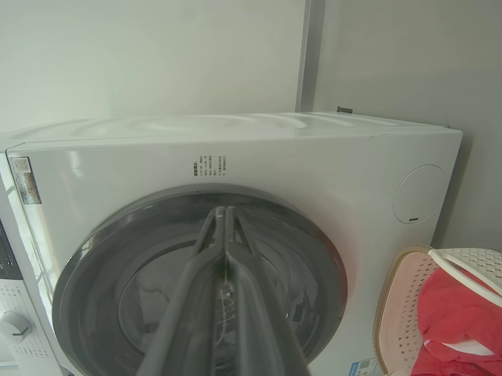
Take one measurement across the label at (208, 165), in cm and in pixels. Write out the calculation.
Actual size ≈ 4.9 cm
Edges: (193, 165), (227, 165)
Size in pixels = 227 − 193 = 34 px
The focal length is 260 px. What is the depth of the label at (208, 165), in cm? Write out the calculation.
Depth = focal length × actual size ÷ size in pixels = 260 × 4.9 ÷ 34 = 37.5 cm
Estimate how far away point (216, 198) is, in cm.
36.7
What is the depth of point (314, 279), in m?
0.44
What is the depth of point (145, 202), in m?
0.36
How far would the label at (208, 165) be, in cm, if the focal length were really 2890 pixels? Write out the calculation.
Depth = focal length × actual size ÷ size in pixels = 2890 × 4.9 ÷ 34 = 416.5 cm
